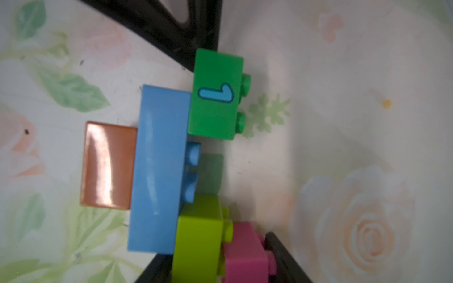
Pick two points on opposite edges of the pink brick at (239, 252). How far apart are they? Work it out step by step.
True size ~ 2.2 cm
Edges: (223, 252), (268, 252)
Size in the image = 268 - 223 = 45 px
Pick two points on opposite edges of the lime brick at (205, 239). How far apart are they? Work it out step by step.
True size ~ 2.0 cm
Edges: (176, 236), (221, 242)
Size in the image = sqrt((221 - 176)**2 + (242 - 236)**2) = 45 px
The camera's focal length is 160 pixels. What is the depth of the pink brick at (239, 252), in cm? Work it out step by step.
Depth = focal length * true size / size in the image = 160 * 2.2 / 45 = 7.8 cm
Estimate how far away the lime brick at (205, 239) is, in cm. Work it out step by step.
Depth = focal length * true size / size in the image = 160 * 2.0 / 45 = 7.1 cm
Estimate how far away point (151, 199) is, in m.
0.067
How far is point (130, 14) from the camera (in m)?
0.060
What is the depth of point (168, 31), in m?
0.068
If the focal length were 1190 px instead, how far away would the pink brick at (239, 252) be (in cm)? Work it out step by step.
Depth = focal length * true size / size in the image = 1190 * 2.2 / 45 = 58.2 cm
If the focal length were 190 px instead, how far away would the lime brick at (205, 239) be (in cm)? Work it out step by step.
Depth = focal length * true size / size in the image = 190 * 2.0 / 45 = 8.4 cm
